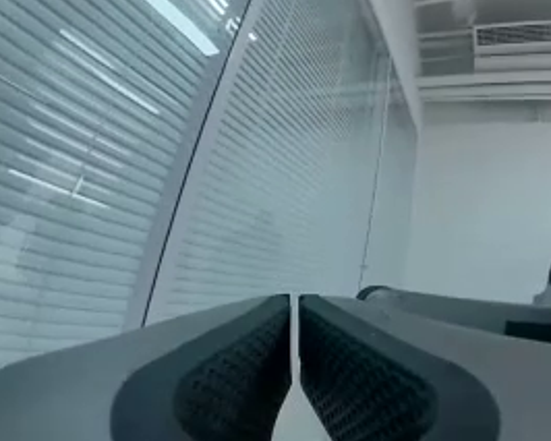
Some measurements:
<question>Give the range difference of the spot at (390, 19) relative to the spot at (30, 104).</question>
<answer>46.4 inches</answer>
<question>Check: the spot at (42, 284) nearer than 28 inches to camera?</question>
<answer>Yes</answer>
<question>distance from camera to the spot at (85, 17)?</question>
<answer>12.3 inches</answer>
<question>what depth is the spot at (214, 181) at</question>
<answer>22.1 inches</answer>
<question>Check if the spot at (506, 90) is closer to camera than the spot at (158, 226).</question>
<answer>No</answer>
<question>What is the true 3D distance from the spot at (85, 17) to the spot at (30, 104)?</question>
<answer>5.3 inches</answer>
